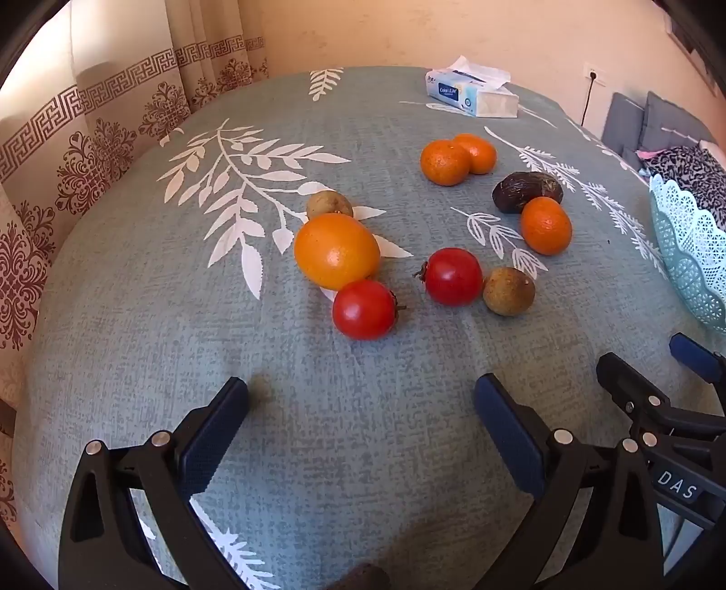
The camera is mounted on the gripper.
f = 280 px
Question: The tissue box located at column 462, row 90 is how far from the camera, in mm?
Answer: 286 millimetres

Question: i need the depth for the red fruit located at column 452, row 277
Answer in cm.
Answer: 12.4 centimetres

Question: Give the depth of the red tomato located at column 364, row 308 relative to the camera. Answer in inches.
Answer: 4.4 inches

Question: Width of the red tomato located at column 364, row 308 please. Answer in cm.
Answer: 2.7 centimetres

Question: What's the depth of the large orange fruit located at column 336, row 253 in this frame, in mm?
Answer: 123 millimetres

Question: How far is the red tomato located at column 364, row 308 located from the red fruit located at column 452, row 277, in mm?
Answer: 45 millimetres

